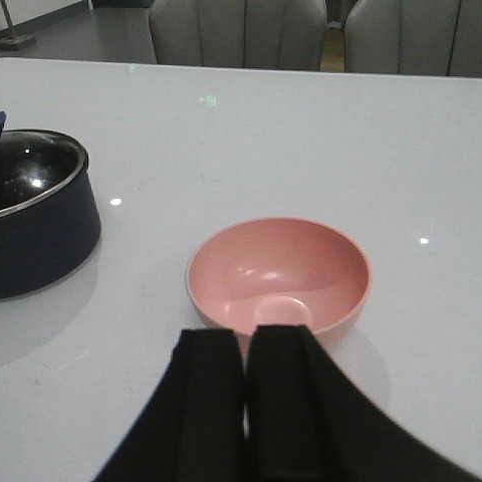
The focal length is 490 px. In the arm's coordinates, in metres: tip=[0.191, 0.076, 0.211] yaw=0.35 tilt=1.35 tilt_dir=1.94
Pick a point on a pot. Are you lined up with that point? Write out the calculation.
Pot: at (7, 220)
Going straight down, the gripper lands at: (246, 365)
Error right in the picture ≈ -0.191 m
Error up in the picture ≈ 0.249 m
Picture right, in the arm's axes = (cos(yaw), sin(yaw)) = (cos(0.35), sin(0.35)) = (0.939, 0.343)
Picture up, in the arm's axes = (-sin(yaw), cos(yaw)) = (-0.343, 0.939)
Move = error right × picture right + error up × picture up = -0.191 × (0.939, 0.343) + 0.249 × (-0.343, 0.939) = (-0.265, 0.168) m
New position = tip + move = (0.191, 0.076) + (-0.265, 0.168) = (-0.074, 0.244) m
Length of the move = √((-0.265)² + 0.168²) = 0.314 m
Lined up (within 0.02 m)? 0.314 ≥ 0.02, so no
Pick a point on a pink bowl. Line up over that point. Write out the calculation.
Pink bowl: at (266, 270)
Going straight down, the gripper lands at: (246, 365)
Error right in the picture ≈ 0.005 m
Error up in the picture ≈ 0.248 m
Picture right, in the arm's axes = (cos(yaw), sin(yaw)) = (cos(0.35), sin(0.35)) = (0.939, 0.343)
Picture up, in the arm's axes = (-sin(yaw), cos(yaw)) = (-0.343, 0.939)
Move = error right × picture right + error up × picture up = 0.005 × (0.939, 0.343) + 0.248 × (-0.343, 0.939) = (-0.080, 0.235) m
New position = tip + move = (0.191, 0.076) + (-0.080, 0.235) = (0.111, 0.311) m
Length of the move = √((-0.080)² + 0.235²) = 0.248 m
Lined up before the move (within 0.02 m)? 0.248 ≥ 0.02, so no
